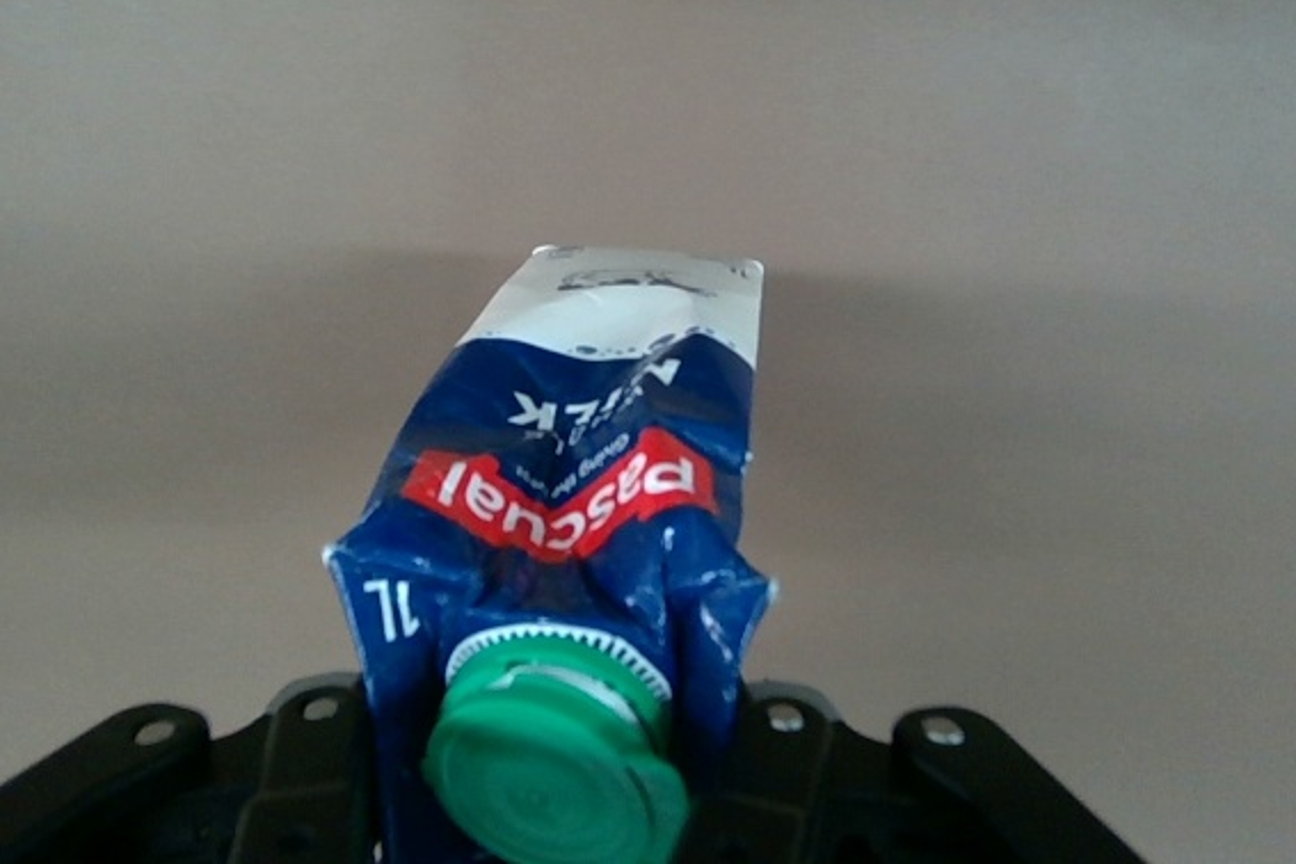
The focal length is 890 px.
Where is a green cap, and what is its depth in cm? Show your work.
Position in the image: (561, 762)
Edge pixels: (426, 749), (661, 749)
Apparent size = 661 - 426 = 235 px
Physical size: about 2.8 cm
Depth = focal length * physical size / apparent size = 890 * 2.8 / 235 = 10.6 cm
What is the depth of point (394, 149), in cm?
40.6
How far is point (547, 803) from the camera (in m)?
0.103
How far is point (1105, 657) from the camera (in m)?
0.488
